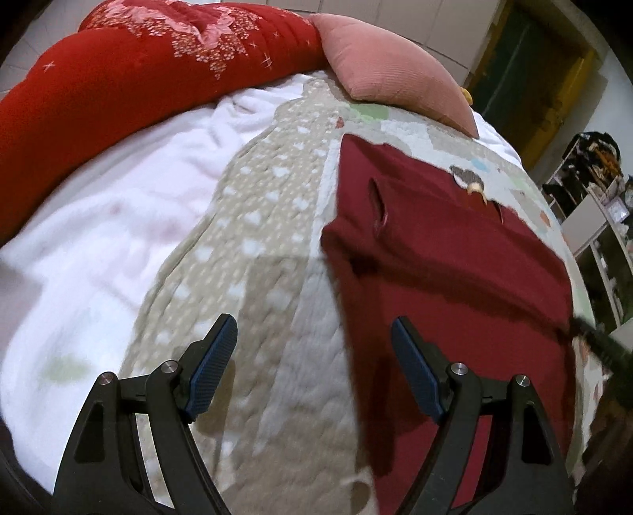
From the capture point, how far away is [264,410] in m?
0.114

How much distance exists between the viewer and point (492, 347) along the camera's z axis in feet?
0.502

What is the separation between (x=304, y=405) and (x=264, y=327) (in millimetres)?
52

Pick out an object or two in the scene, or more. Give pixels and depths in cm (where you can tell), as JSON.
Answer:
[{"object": "dark red garment", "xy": [435, 245], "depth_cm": 17.8}, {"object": "patterned quilt", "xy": [257, 237], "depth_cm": 17.7}, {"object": "red embroidered duvet", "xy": [139, 79]}, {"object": "pink pillow", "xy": [388, 71], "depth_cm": 32.8}, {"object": "white fleece blanket", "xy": [99, 221]}, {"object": "beige label", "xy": [472, 185], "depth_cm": 27.7}]

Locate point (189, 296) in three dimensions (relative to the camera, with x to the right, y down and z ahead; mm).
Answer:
(-78, 24, 139)

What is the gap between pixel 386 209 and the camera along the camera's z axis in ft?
0.567

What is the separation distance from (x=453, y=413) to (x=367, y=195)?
0.174 meters

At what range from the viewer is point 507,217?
0.278 m

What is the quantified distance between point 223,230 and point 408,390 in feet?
0.552

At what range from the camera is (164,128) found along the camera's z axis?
233 millimetres

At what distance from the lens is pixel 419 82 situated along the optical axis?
13.90 inches

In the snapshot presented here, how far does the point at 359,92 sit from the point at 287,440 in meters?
0.450

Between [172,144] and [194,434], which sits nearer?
[194,434]

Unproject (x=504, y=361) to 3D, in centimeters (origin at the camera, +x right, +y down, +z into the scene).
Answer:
(16.2, 8.7, 14.6)

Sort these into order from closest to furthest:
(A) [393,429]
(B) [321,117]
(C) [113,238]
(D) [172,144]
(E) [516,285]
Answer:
(A) [393,429] → (C) [113,238] → (E) [516,285] → (D) [172,144] → (B) [321,117]

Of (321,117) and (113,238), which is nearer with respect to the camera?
(113,238)

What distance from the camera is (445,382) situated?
0.065 metres

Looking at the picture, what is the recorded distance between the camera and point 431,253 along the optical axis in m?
0.170
